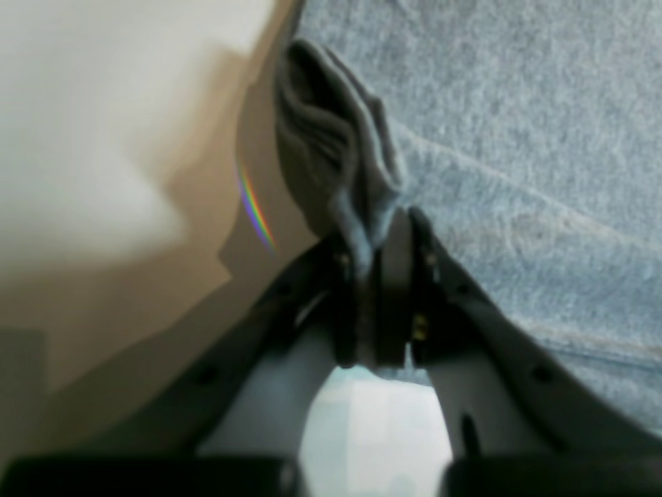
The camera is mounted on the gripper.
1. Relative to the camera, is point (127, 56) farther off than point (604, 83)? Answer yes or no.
no
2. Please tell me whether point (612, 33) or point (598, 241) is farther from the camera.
point (612, 33)
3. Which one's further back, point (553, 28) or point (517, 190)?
point (553, 28)
